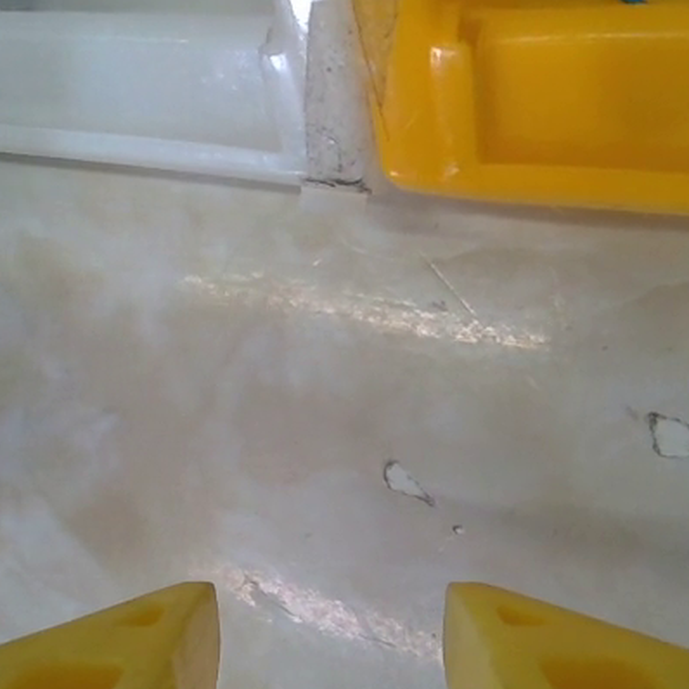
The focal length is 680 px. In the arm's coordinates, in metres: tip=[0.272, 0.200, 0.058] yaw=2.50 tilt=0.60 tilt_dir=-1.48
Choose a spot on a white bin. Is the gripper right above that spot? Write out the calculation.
White bin: pixel (68, 66)
Spot straight below the gripper: (430, 529)
Gap right in the picture ≈ -0.053 m
Gap up in the picture ≈ 0.086 m
Picture right, in the arm's axes = (cos(yaw), sin(yaw)) = (cos(2.50), sin(2.50)) = (-0.801, 0.598)
Picture up, in the arm's axes = (-sin(yaw), cos(yaw)) = (-0.598, -0.801)
Move = gap right · picture right + gap up · picture up = -0.053 · (-0.801, 0.598) + 0.086 · (-0.598, -0.801) = (-0.009, -0.101) m
Goal = tip + move = (0.272, 0.200) + (-0.009, -0.101) = (0.263, 0.099) m
Distance to move = √((-0.009)² + (-0.101)²) = 0.101 m
Lined up (within 0.02 m)? 0.101 ≥ 0.02, so no
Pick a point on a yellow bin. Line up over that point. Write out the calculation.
Yellow bin: pixel (639, 92)
Spot straight below the gripper: (430, 529)
Gap right in the picture ≈ 0.038 m
Gap up in the picture ≈ 0.067 m
Picture right, in the arm's axes = (cos(yaw), sin(yaw)) = (cos(2.50), sin(2.50)) = (-0.801, 0.598)
Picture up, in the arm's axes = (-sin(yaw), cos(yaw)) = (-0.598, -0.801)
Move = gap right · picture right + gap up · picture up = 0.038 · (-0.801, 0.598) + 0.067 · (-0.598, -0.801) = (-0.071, -0.031) m
Goal = tip + move = (0.272, 0.200) + (-0.071, -0.031) = (0.201, 0.169) m
Distance to move = √((-0.071)² + (-0.031)²) = 0.077 m
Already lined up (within 0.02 m)? 0.077 ≥ 0.02, so no
